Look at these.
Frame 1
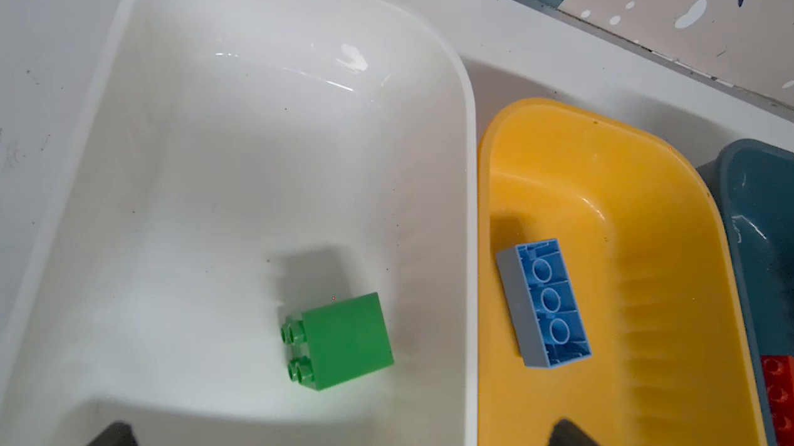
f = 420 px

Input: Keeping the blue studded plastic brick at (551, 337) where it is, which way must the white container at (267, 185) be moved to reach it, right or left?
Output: right
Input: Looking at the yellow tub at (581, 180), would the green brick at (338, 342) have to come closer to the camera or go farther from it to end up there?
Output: farther
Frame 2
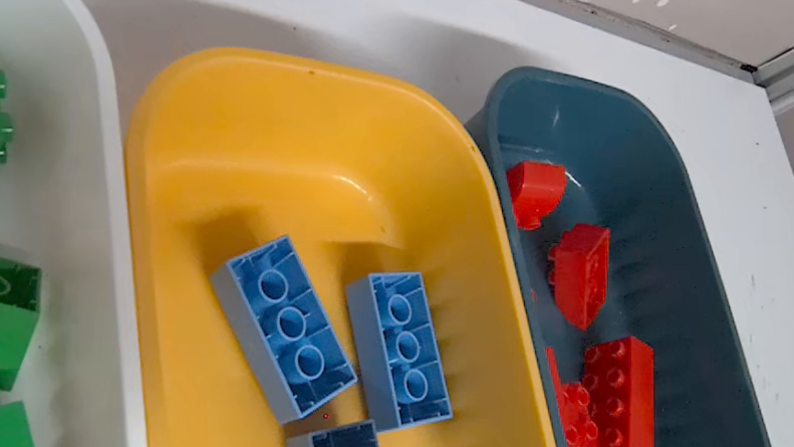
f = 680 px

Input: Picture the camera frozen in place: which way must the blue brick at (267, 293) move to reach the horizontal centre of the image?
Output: right
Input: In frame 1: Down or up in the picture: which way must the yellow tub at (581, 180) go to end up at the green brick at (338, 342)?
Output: down
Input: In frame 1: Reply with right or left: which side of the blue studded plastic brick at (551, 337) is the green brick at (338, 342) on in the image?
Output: left
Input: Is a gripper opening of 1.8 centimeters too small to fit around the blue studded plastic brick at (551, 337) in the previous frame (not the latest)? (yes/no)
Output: yes
